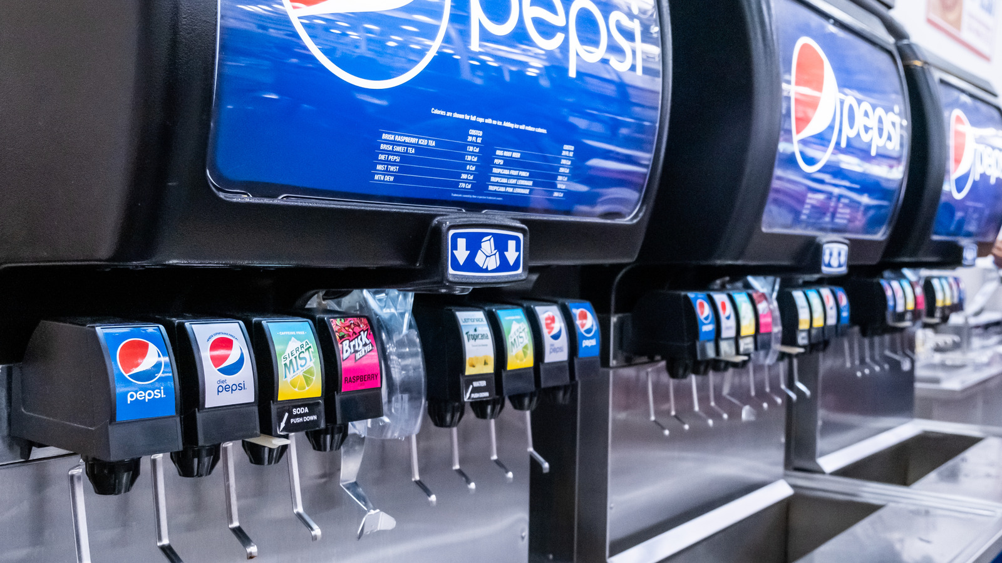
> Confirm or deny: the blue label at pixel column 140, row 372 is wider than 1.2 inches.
yep
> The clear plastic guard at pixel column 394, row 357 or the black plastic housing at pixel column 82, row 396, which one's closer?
the black plastic housing
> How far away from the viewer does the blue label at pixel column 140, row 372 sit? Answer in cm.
~111.1 centimeters
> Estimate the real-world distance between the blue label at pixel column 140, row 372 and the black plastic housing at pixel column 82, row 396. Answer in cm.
~5.0 centimeters
